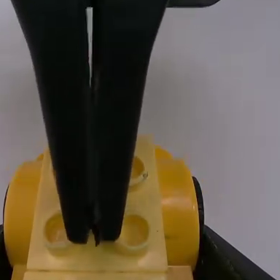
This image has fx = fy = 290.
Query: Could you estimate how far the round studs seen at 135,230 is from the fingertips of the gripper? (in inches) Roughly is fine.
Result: 1
